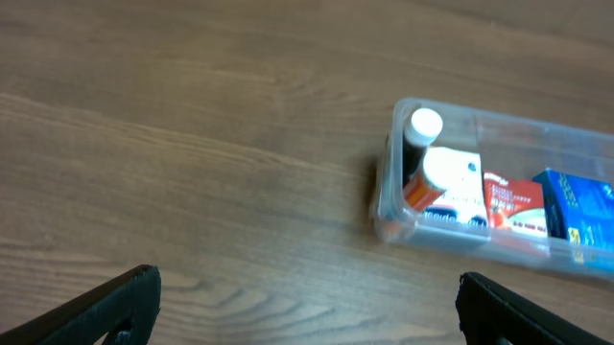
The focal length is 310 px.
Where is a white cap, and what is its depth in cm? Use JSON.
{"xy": [425, 123], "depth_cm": 28.2}
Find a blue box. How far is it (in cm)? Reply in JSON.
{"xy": [578, 196], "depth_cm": 35.8}
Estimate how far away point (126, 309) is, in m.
0.08
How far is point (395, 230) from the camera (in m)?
0.31
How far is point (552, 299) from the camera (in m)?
0.34
